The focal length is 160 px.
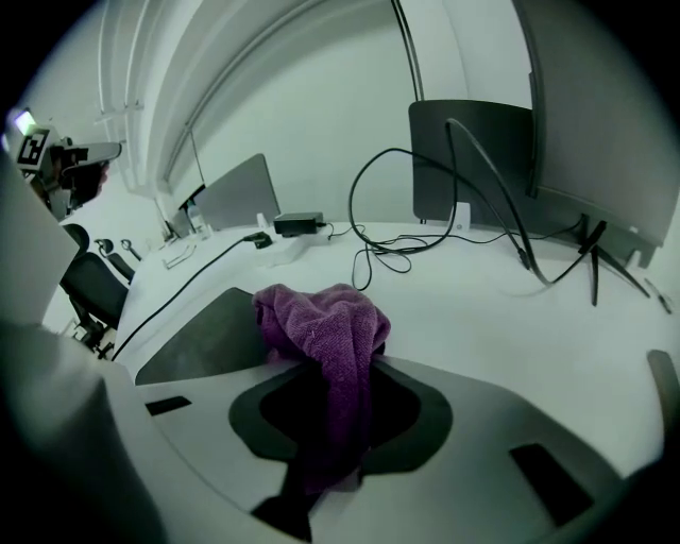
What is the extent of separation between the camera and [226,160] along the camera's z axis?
0.834 m

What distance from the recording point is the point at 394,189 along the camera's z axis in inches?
21.53

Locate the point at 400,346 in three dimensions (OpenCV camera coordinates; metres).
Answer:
(0.048, 0.065, 0.126)

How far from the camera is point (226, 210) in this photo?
0.645m

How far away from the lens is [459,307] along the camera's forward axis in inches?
5.71

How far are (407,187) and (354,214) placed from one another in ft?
0.813

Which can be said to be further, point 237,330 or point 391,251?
point 391,251

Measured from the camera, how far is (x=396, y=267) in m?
0.222

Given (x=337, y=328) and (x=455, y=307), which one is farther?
(x=455, y=307)

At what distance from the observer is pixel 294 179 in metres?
0.708

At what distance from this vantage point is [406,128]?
1.339 feet

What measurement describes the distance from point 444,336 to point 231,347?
0.210m

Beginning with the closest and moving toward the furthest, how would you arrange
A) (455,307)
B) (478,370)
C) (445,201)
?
1. (478,370)
2. (455,307)
3. (445,201)

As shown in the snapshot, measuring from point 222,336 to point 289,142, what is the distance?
0.818 metres

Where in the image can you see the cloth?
(325,318)

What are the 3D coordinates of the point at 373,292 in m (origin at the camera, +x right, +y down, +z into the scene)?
(0.036, 0.025, 0.188)

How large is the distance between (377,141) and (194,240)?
44.52 inches

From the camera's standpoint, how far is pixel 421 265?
0.709 ft
